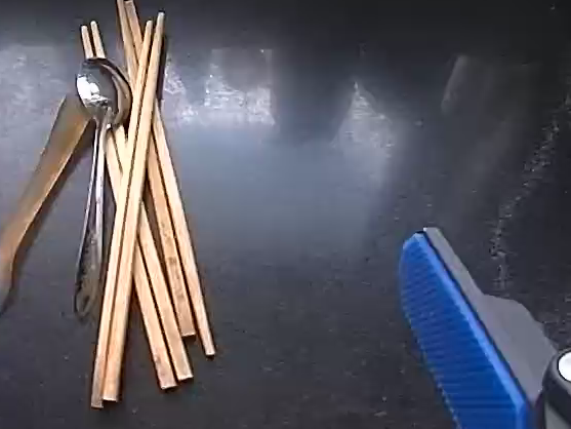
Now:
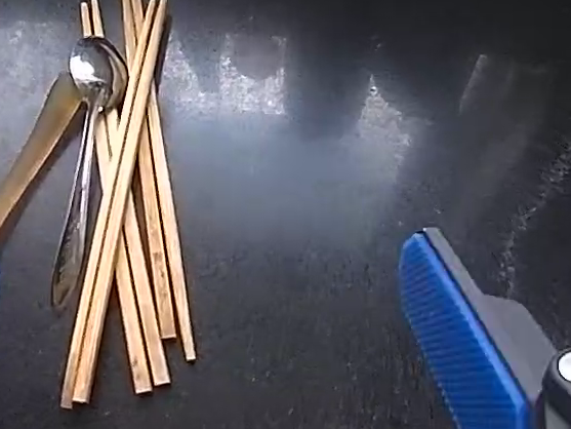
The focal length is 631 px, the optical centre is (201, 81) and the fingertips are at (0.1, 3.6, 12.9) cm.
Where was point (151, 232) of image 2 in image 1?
[165, 239]
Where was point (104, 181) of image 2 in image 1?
[116, 194]
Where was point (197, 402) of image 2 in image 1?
[218, 395]
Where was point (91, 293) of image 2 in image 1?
[113, 299]
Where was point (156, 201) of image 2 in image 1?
[167, 211]
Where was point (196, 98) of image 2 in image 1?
[195, 111]
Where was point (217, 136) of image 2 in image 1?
[216, 147]
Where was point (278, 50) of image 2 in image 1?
[266, 62]
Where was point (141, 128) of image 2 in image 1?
[149, 143]
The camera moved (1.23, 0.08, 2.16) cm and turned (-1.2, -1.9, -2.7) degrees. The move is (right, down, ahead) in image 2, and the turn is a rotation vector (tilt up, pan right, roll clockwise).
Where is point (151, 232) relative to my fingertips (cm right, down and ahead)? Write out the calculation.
In image 1: (165, 239)
Lens distortion: small
Corrected for the turn = (165, 239) rotated by (1.2, 1.9, 2.7) degrees = (179, 223)
Disparity in x = 179 - 151 = 28 px
Pixels from centre = 179 - 201 = -22 px
Depth = (focal length * move right - pixels from centre * move ahead) / disparity = (631 * 1.23 - (-22) * 2.16) / 28 = (776.13 - (-47.52)) / 28 = 823.65 / 28 = 29.4 cm
Right of the camera ≈ -2.4 cm
Down from the camera ≈ 7.2 cm
From the fingertips = (right, down, depth) - fingertips = (-2.4, 7.2, 29.4) - (0.1, 3.6, 12.9) = (-2.5, 3.6, 16.5) cm
Is that point where the fingertips would close? no
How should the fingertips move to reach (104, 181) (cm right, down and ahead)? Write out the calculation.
In image 1: (116, 194)
Lens distortion: small
Corrected for the turn = (116, 194) rotated by (1.2, 1.9, 2.7) degrees = (133, 176)
Disparity in x = 133 - 104 = 29 px
Pixels from centre = 133 - 201 = -68 px
Depth = (focal length * move right - pixels from centre * move ahead) / disparity = (631 * 1.23 - (-68) * 2.16) / 29 = (776.13 - (-146.88)) / 29 = 923.01 / 29 = 31.8 cm
Right of the camera = (x - centre x) * depth / focal length = (104 - 201) * 31.8 / 631 = -4.9 cm
Down from the camera = (y - centre y) * depth / focal length = (181 - 81) * 31.8 / 631 = 5.0 cm
From the fingertips = (right, down, depth) - fingertips = (-4.9, 5.0, 31.8) - (0.1, 3.6, 12.9) = (-5.0, 1.4, 18.9) cm
Is that point where the fingertips would close? no
